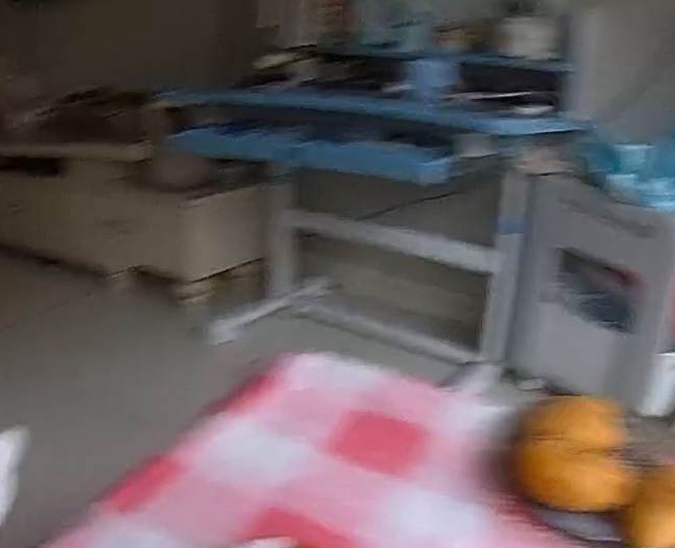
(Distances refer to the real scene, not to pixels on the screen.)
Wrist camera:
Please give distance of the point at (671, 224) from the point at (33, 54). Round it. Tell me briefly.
Approximately 242 centimetres.

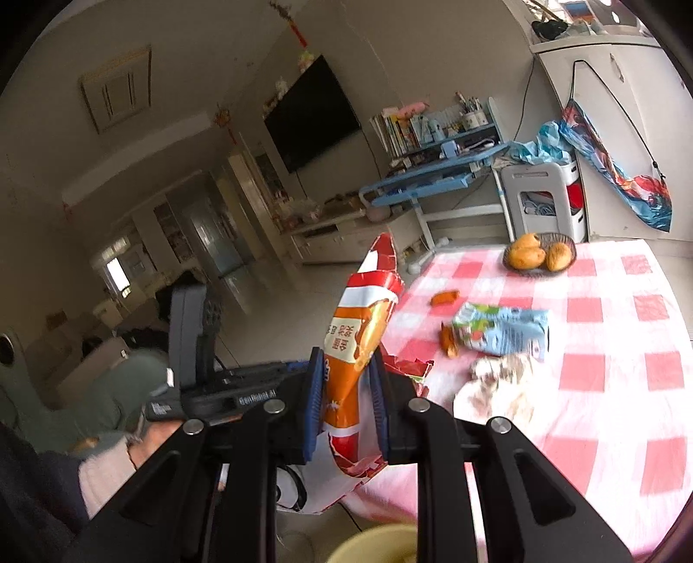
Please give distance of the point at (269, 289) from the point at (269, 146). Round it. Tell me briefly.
Approximately 165 centimetres.

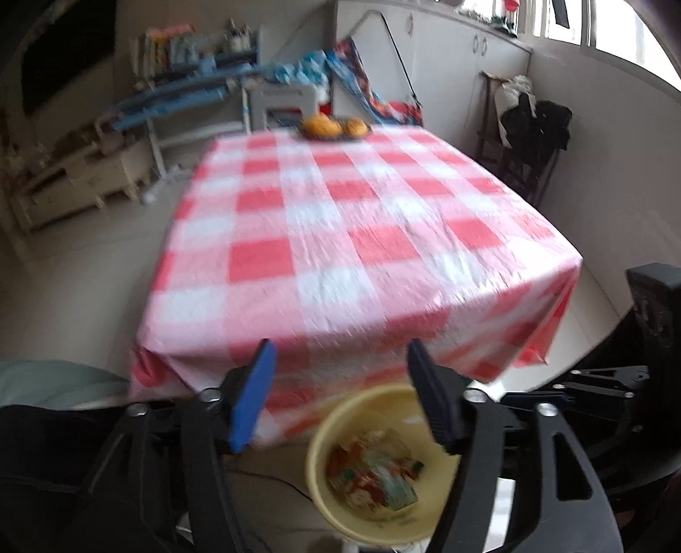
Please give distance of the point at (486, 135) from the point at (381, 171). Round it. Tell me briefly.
Approximately 134 centimetres.

